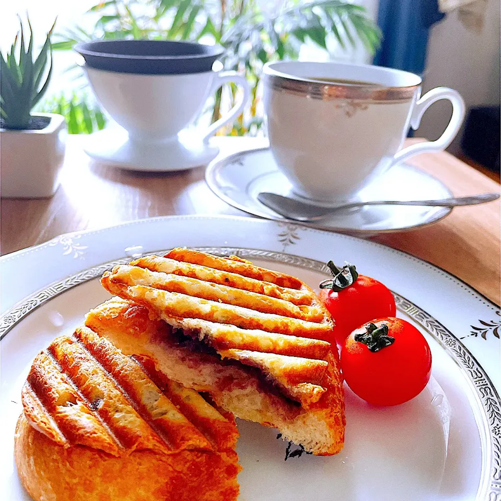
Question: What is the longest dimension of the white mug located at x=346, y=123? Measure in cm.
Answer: Probably 10.0 cm.

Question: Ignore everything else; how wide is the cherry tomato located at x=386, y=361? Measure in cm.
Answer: I'd say 3.3 cm.

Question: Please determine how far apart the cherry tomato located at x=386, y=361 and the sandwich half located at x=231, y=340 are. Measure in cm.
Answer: Roughly 6.1 cm.

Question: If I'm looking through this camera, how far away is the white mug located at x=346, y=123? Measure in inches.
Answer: Around 15.2 in.

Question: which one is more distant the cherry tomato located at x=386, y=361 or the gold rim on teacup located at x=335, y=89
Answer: The gold rim on teacup is more distant.

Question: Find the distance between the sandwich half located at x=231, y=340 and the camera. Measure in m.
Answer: That's 0.279 m.

